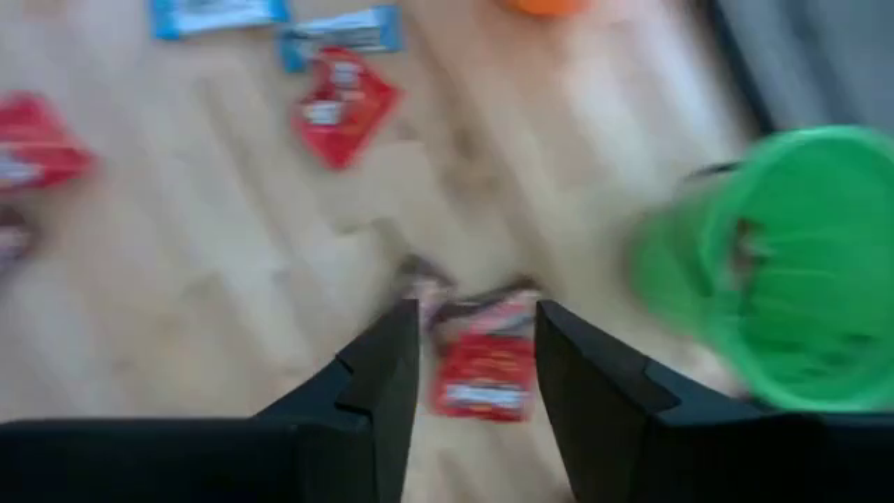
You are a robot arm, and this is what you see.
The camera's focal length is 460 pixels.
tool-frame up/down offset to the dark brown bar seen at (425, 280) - Down by 8.3 cm.
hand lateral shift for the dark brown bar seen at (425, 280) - Left by 2.5 cm.
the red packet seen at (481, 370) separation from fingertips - 25.1 cm.
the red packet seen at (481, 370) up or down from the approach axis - Down.
